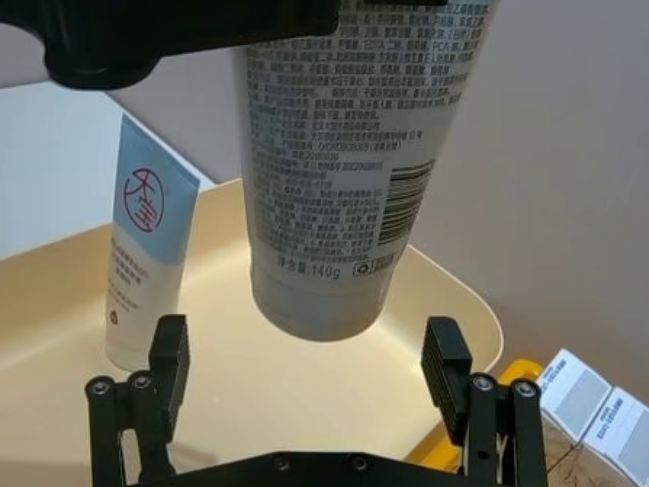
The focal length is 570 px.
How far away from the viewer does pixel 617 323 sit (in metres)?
0.38

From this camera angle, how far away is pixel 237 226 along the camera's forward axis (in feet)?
1.69

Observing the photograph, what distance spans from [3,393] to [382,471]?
33.4 cm

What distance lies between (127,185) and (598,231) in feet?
0.96

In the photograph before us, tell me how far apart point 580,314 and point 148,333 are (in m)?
0.29

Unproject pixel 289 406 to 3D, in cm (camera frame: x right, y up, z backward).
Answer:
(-2.6, -11.7, -41.5)

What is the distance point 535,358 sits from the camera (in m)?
0.43

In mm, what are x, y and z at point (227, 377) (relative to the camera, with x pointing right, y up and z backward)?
(-72, -98, -420)

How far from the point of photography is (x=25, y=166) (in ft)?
1.82

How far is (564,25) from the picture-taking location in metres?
0.34

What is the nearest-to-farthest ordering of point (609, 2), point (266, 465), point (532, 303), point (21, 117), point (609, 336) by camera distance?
point (266, 465) < point (609, 2) < point (609, 336) < point (532, 303) < point (21, 117)

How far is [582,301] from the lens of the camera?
0.39 m

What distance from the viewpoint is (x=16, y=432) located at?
0.35 meters

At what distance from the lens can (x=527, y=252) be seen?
404 mm

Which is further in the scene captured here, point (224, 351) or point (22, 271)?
point (224, 351)

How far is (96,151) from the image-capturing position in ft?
1.97

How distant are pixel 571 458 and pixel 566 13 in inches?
9.83

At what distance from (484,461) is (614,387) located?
265 mm

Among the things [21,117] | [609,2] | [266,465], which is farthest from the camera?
[21,117]

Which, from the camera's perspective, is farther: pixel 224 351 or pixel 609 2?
pixel 224 351

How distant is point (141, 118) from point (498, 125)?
45.2 cm

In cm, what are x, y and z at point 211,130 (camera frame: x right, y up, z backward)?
(-12.0, 12.0, -59.3)

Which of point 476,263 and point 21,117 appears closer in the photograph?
point 476,263
